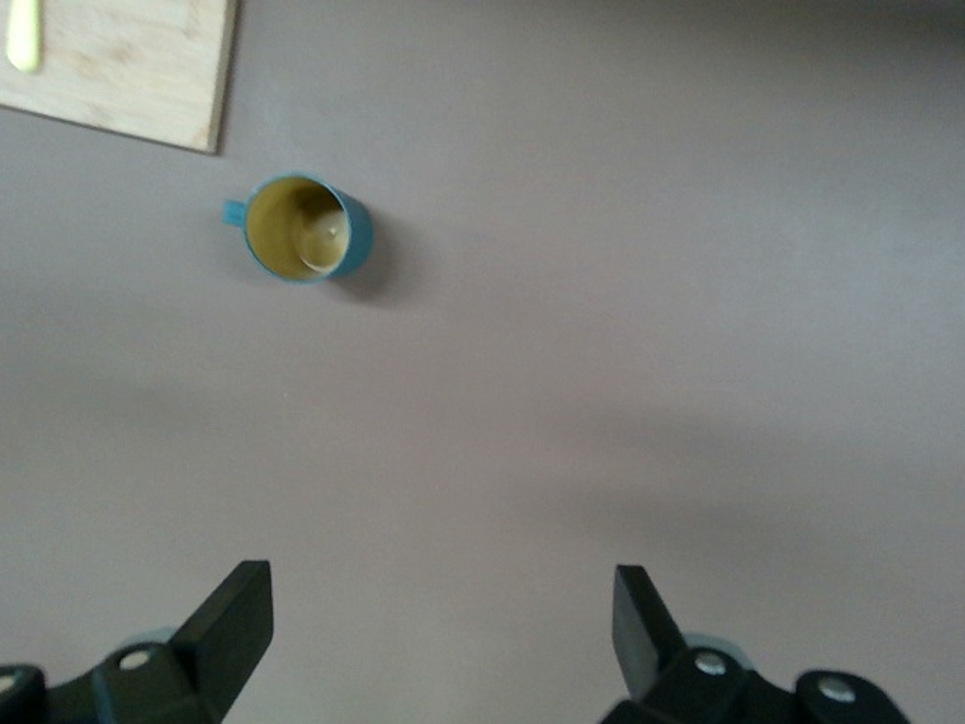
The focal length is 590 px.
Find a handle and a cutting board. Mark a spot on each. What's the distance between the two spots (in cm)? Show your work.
Handle: pixel (232, 211), depth ≈ 45.4 cm
Cutting board: pixel (131, 67), depth ≈ 49.3 cm
Gap across the image ≈ 17.0 cm
Depth gap = 49.3 − 45.4 = 3.9 cm
Total distance = √(gap across the image² + depth gap²) = √(17.0² + 3.9²) = 17.4 cm
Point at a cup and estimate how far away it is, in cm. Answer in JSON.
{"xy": [306, 230], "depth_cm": 52.5}
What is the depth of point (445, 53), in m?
0.499
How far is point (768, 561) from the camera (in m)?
0.571
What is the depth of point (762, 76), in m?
0.496
